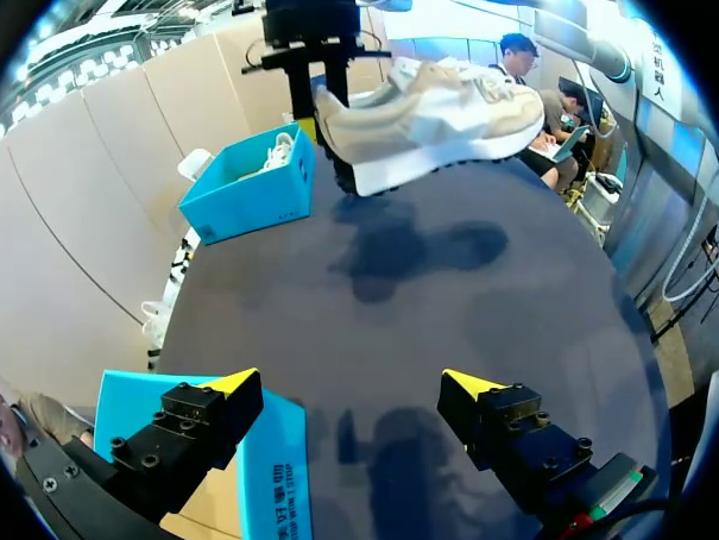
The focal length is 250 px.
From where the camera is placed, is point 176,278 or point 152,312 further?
point 176,278

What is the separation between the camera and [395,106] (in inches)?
7.51

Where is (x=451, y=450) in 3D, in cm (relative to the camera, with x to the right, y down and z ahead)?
(11.2, 21.4, 22.9)

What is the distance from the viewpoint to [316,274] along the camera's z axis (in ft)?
1.46

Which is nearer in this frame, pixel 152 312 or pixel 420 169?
pixel 420 169

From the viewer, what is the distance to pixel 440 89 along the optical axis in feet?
0.58

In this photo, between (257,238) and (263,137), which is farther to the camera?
(263,137)

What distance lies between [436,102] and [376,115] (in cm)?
5.8

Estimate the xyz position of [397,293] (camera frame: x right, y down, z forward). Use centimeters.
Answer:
(6.0, 3.6, 39.0)

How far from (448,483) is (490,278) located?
0.31 m

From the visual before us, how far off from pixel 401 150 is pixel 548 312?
1.085 ft

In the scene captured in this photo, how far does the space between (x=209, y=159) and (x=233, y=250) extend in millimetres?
1719

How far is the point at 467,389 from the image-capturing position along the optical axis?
81 mm

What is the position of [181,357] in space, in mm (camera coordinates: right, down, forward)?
(-340, 164, 370)

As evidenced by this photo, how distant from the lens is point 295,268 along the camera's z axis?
46.2 centimetres

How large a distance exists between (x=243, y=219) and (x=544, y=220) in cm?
68.9

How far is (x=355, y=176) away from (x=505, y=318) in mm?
289

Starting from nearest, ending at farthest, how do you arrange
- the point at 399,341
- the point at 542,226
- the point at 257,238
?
the point at 399,341, the point at 542,226, the point at 257,238

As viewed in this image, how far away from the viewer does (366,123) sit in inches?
7.90

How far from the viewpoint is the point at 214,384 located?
0.260 ft

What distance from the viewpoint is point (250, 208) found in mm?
518

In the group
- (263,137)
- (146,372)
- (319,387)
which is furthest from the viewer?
(146,372)

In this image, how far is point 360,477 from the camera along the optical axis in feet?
0.74
